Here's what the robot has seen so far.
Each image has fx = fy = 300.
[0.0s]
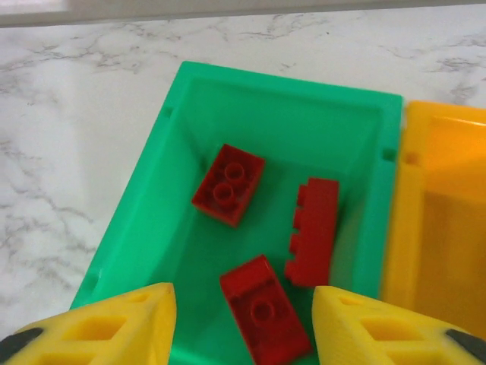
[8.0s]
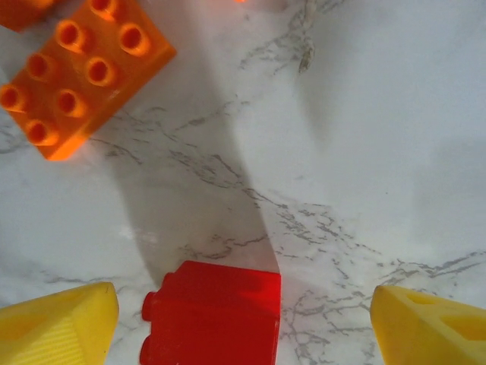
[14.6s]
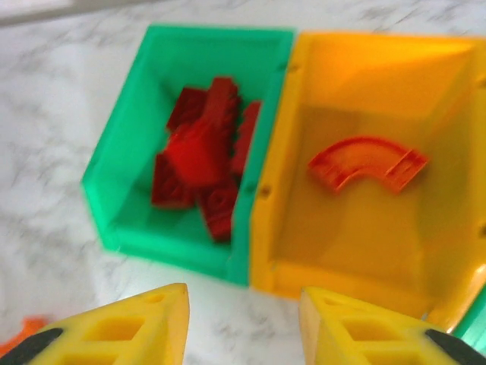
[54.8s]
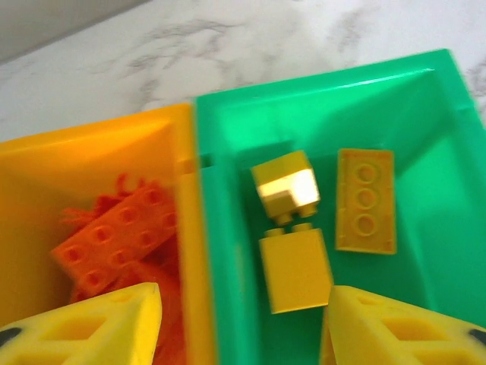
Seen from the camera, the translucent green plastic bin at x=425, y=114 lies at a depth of 144mm.
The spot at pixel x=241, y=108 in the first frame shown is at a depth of 174mm.
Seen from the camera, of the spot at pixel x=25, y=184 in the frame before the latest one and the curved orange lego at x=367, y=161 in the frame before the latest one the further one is the spot at pixel x=25, y=184 in the frame before the latest one.
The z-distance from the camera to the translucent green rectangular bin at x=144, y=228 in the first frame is 151mm.
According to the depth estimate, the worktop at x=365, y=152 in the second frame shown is 105mm from the camera.
